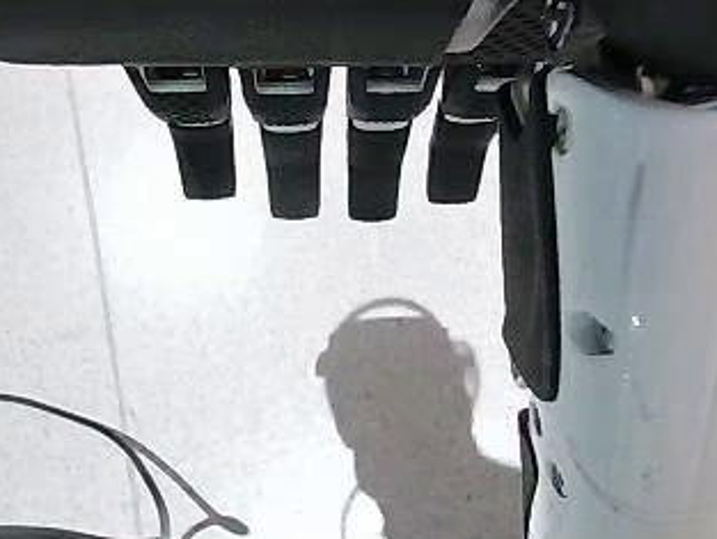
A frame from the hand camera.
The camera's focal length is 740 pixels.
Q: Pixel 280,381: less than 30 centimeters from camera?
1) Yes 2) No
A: 2
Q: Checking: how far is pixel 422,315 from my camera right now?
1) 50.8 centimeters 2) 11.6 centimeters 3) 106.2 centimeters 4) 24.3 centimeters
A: 1
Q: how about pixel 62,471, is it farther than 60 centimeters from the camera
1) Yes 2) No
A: 2
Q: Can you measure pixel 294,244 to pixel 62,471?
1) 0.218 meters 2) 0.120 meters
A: 1
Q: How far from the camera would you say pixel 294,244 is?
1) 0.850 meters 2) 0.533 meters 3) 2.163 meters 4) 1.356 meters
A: 2
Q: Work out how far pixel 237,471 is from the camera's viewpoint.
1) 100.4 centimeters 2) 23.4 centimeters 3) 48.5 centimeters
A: 3
